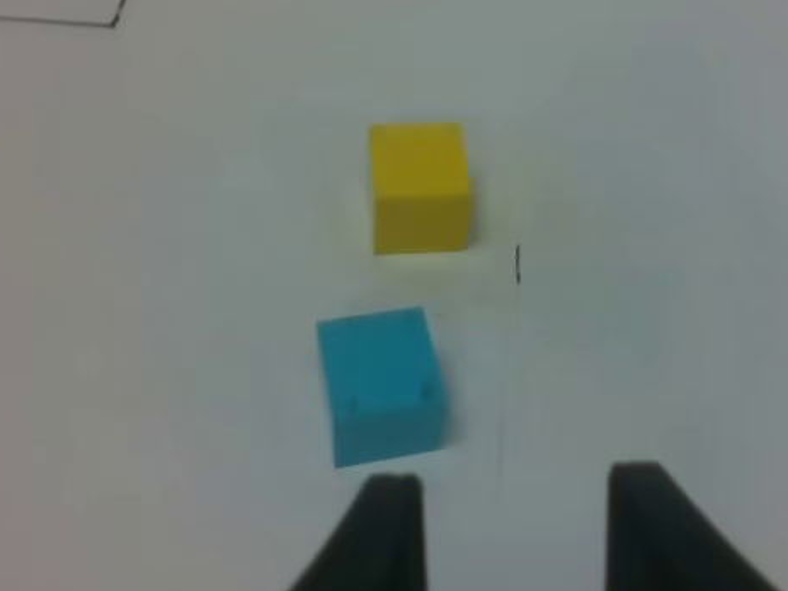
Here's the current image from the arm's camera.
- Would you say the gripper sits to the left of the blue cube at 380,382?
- no
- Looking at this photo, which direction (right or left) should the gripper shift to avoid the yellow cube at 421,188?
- right
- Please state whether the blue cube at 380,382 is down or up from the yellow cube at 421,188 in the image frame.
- down
